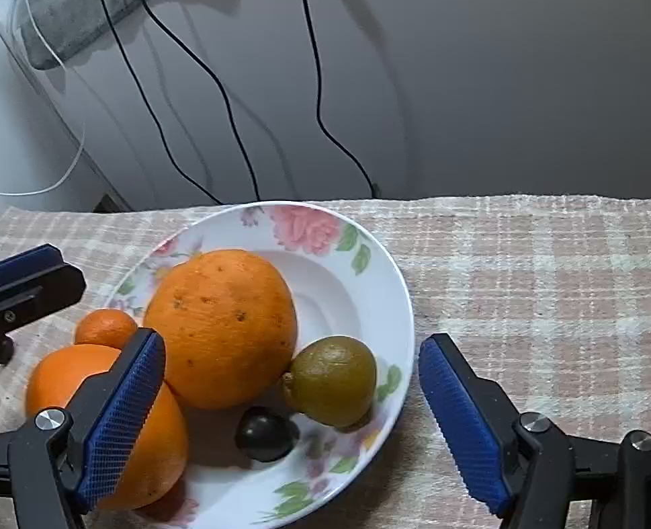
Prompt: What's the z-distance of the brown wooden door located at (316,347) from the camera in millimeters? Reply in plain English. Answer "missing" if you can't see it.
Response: missing

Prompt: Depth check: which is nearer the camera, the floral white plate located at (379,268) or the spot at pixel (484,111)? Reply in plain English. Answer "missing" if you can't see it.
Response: Between the floral white plate located at (379,268) and the spot at pixel (484,111), the one closer to the camera is the floral white plate located at (379,268).

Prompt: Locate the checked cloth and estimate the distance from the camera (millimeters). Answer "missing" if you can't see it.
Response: (588,309), 174 mm

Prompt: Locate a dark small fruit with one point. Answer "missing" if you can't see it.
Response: (265,432)

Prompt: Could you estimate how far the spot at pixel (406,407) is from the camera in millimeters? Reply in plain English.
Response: Along the camera's viewing axis, the spot at pixel (406,407) is 177 mm out.

